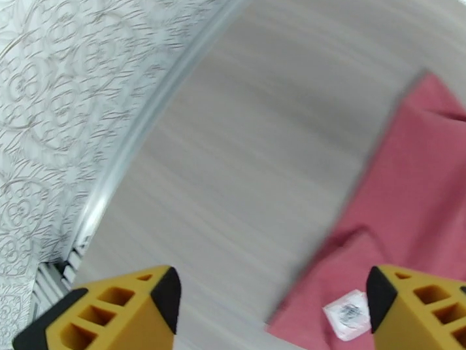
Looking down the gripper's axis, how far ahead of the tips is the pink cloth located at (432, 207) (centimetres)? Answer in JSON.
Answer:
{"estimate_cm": 13.8}
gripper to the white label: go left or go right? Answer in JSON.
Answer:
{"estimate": "right"}
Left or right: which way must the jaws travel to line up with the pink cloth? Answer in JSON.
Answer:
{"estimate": "right"}
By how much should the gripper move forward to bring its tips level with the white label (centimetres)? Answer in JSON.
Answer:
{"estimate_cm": 7.5}
